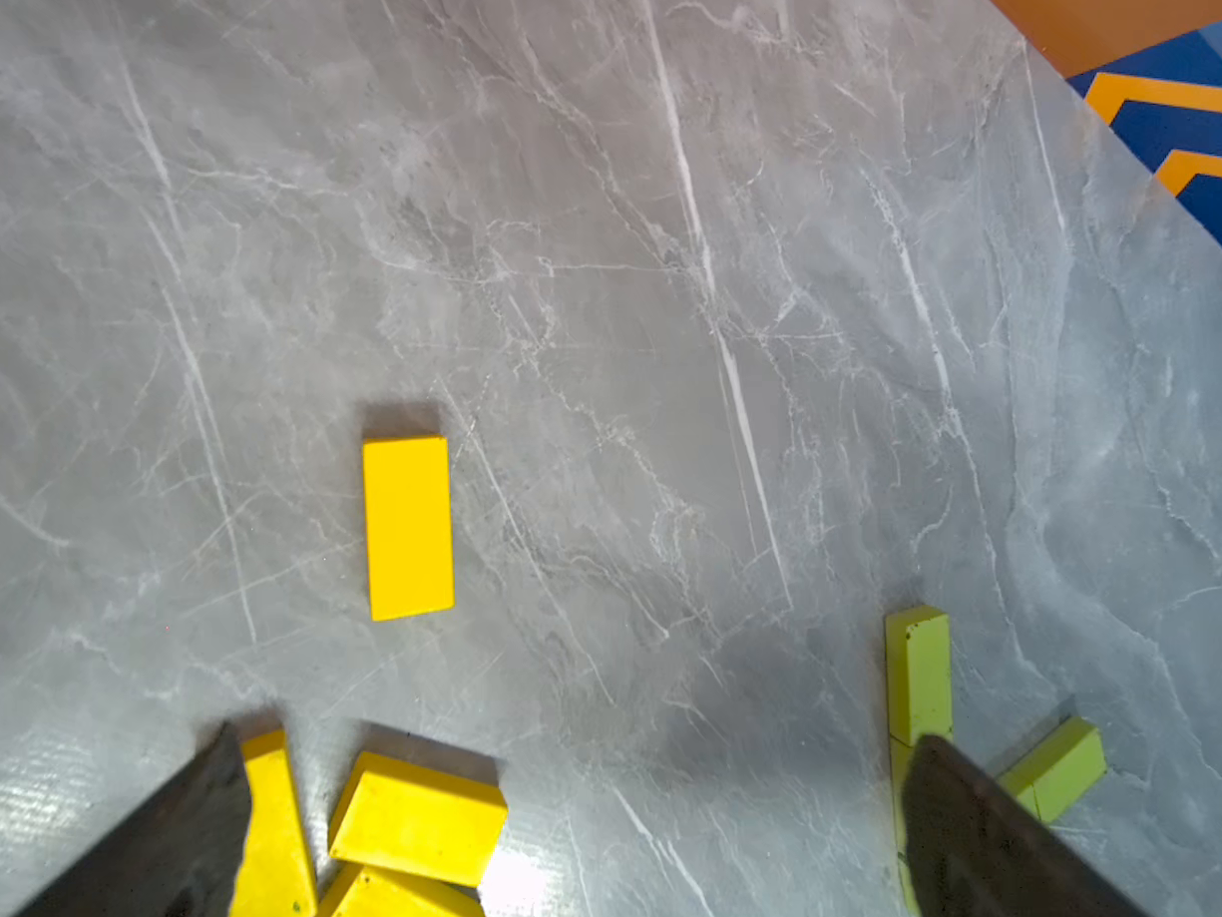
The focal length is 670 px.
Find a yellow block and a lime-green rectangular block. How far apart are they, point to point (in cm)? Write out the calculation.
Yellow block: at (406, 469), depth ~ 24.2 cm
Lime-green rectangular block: at (918, 627), depth ~ 34.0 cm
Offset in the image plane ~ 24.9 cm
Depth offset = 34.0 - 24.2 = 9.8 cm
Straight-line distance = sqrt(offset in the image plane**2 + depth offset**2) = sqrt(24.9**2 + 9.8**2) = 26.8 cm
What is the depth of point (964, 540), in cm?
37.0
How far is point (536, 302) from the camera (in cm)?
27.2
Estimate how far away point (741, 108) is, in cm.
30.5
